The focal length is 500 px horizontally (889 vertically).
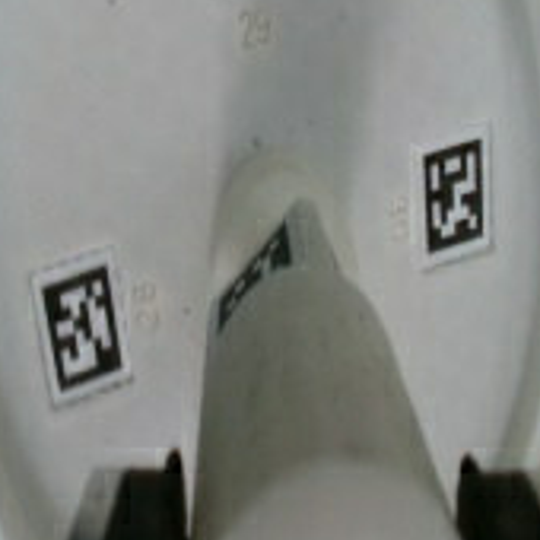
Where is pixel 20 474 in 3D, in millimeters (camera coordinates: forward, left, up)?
(167, 81, -37)

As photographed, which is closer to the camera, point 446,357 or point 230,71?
point 230,71

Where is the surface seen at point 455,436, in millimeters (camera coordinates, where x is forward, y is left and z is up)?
(180, -67, -34)

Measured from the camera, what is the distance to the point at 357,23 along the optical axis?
15.7cm

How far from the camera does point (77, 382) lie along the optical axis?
0.541 feet

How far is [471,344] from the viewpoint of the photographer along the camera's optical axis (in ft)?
0.579

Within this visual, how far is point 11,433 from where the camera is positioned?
0.165 m

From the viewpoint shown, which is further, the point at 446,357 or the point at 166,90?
the point at 446,357

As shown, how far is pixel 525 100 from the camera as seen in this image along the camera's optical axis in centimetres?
16.4

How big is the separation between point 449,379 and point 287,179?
73mm

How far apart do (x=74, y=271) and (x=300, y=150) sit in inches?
2.91

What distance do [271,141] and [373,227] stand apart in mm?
39

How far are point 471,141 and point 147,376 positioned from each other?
11.7 centimetres

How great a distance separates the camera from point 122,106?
0.500 ft

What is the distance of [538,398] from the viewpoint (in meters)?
0.175

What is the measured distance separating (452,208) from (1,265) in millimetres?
145

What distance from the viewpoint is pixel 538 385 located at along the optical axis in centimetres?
17.5

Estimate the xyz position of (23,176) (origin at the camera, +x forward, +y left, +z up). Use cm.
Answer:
(15.3, 7.3, 1.6)

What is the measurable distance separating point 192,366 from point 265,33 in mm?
66

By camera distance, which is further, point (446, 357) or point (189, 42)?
point (446, 357)

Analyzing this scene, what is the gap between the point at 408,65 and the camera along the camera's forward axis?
161 mm
